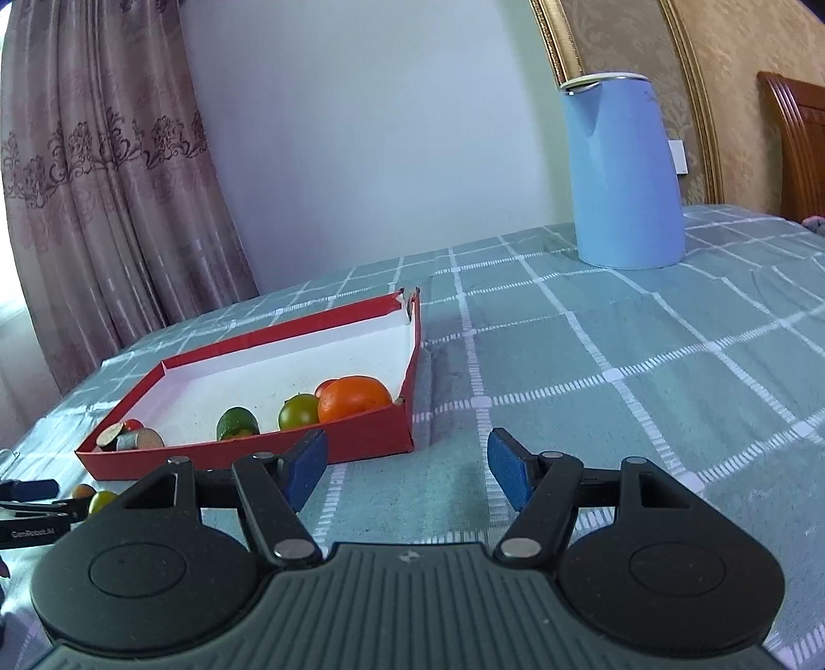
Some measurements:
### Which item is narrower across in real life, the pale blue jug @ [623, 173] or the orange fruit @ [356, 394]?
orange fruit

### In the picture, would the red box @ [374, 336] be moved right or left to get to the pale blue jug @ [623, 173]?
right

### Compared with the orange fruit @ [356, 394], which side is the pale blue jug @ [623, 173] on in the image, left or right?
right

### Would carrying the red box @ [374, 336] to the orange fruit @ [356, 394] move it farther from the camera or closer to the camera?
closer

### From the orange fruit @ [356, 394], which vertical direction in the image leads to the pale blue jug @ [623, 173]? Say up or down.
up

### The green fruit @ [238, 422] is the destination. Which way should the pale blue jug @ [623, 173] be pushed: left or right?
left

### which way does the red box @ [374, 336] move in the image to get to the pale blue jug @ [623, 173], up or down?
up

